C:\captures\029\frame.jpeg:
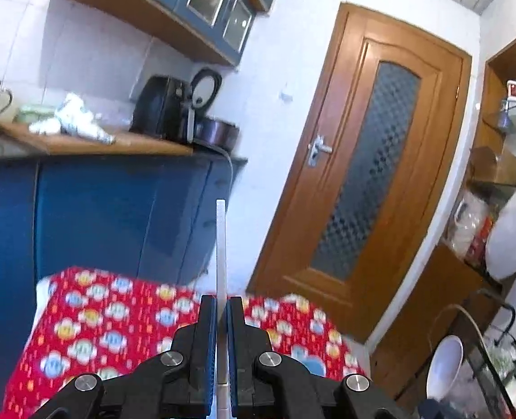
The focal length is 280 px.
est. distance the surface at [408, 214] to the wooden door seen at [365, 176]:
331 millimetres
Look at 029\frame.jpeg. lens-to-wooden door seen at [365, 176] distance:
1448 millimetres
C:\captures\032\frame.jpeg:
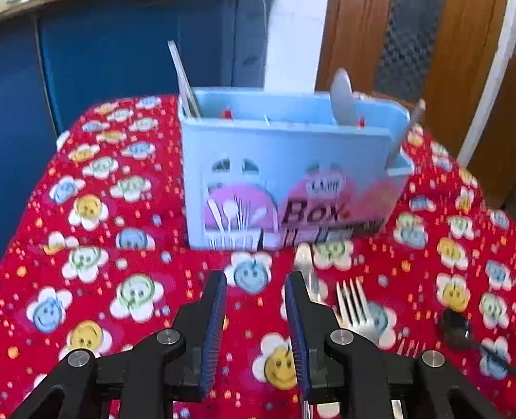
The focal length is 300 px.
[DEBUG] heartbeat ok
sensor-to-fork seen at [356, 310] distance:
204 millimetres
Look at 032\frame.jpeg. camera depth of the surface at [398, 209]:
322 millimetres
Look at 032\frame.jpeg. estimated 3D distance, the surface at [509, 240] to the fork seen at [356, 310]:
240 millimetres
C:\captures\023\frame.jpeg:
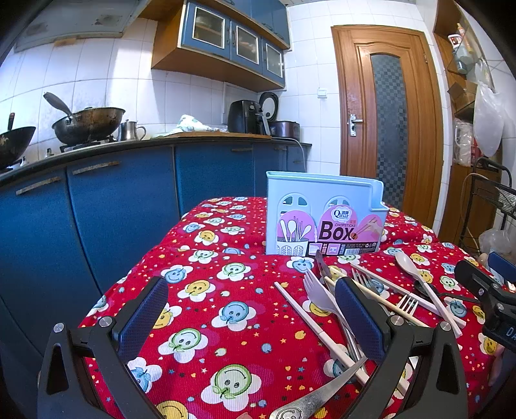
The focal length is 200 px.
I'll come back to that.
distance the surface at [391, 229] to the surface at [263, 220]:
271 millimetres
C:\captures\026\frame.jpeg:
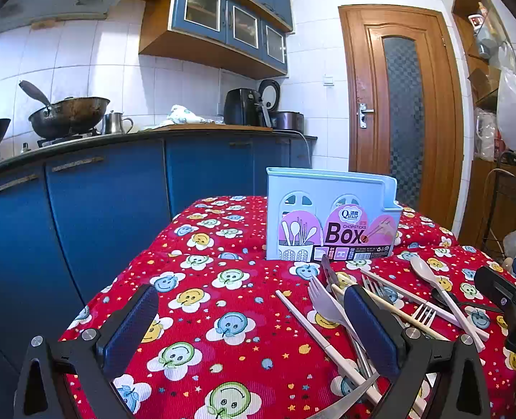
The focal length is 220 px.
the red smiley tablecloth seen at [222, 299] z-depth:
200 millimetres
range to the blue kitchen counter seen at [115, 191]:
522 millimetres
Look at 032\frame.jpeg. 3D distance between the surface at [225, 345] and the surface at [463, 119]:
1613 millimetres
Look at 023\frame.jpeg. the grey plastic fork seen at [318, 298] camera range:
177 millimetres
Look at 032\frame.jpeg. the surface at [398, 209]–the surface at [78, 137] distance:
419 millimetres
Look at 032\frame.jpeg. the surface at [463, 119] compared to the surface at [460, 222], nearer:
the surface at [460, 222]
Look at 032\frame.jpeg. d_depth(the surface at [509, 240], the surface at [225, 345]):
85 millimetres
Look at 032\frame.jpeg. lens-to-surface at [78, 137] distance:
349 millimetres
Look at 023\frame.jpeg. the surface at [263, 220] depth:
408 millimetres
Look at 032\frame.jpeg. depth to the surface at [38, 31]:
385 millimetres
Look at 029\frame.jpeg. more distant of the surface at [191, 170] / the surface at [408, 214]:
the surface at [408, 214]
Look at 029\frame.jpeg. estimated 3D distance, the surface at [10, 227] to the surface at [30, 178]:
116 millimetres
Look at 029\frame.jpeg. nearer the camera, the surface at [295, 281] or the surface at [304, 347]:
the surface at [304, 347]
